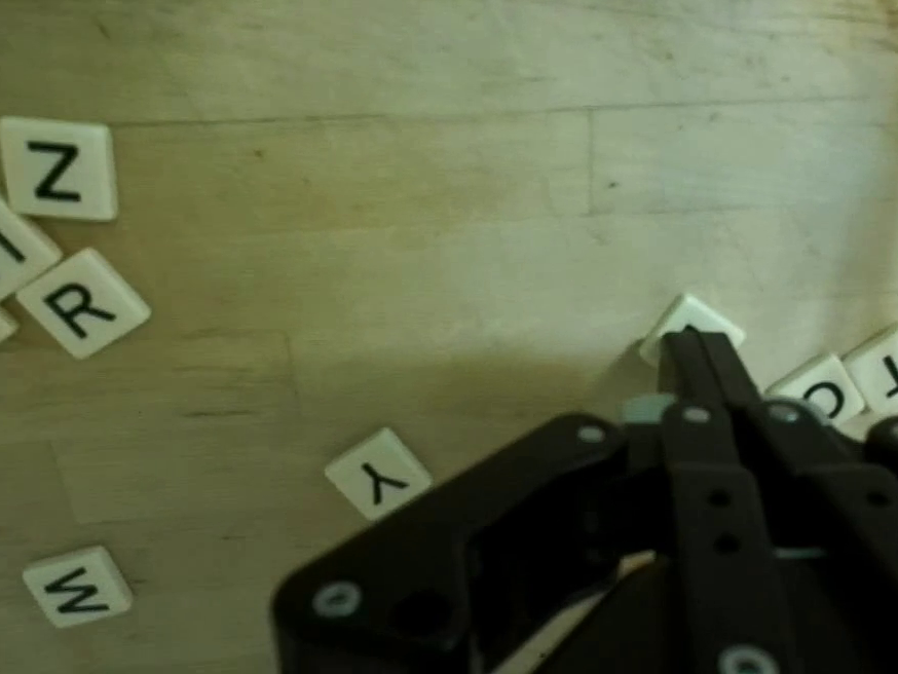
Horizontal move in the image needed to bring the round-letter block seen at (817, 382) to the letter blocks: left.
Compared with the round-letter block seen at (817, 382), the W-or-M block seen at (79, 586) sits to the left in the photo.
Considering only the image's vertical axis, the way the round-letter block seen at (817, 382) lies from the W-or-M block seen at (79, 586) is up.
